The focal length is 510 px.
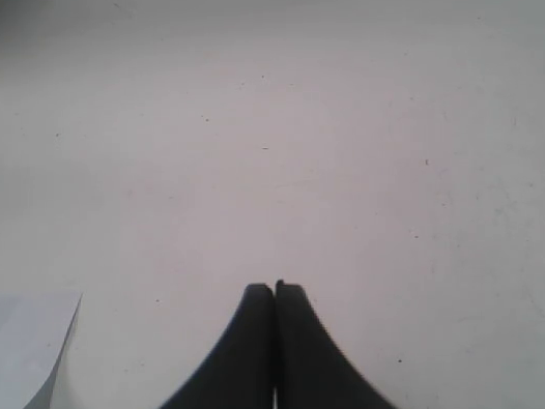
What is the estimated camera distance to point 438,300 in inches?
10.81

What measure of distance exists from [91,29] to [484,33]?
1.235 ft

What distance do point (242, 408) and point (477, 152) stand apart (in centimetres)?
33.0

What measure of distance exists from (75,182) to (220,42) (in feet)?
0.682

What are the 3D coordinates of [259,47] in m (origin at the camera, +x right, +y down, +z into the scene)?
(-0.012, -0.146, 0.469)

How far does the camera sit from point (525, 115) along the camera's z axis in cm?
38.8

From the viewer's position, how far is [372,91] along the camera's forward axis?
0.415 m

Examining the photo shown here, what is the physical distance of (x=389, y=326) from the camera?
10.40 inches

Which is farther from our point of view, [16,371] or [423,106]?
[423,106]

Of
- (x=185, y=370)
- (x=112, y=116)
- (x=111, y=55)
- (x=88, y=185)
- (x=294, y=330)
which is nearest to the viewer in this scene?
(x=294, y=330)

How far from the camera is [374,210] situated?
1.053 ft

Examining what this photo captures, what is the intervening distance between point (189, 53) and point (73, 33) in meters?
0.124

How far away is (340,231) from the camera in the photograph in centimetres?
30.9

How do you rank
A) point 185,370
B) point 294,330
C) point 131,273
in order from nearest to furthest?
point 294,330 → point 185,370 → point 131,273

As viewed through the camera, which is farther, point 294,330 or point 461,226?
point 461,226

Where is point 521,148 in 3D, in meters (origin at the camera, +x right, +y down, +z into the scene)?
(0.175, -0.039, 0.361)

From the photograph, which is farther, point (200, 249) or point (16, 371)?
point (200, 249)

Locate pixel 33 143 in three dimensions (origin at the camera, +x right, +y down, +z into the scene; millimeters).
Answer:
(-175, -45, 374)

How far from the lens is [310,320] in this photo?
0.099 m

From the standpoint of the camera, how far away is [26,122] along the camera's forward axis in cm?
39.1

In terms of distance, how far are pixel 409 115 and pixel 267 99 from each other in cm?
11.2

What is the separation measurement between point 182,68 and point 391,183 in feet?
0.711

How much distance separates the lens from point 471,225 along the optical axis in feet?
1.023
